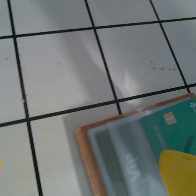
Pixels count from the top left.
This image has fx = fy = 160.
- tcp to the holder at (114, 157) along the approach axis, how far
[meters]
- About 0.050 m
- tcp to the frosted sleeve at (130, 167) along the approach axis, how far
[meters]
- About 0.045 m
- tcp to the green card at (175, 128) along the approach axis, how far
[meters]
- About 0.079 m
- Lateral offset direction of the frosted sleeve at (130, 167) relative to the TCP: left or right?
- Right
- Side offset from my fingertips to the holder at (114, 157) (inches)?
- 1.4 in to the right
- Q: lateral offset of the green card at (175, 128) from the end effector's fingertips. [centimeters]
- 11.0 cm to the right
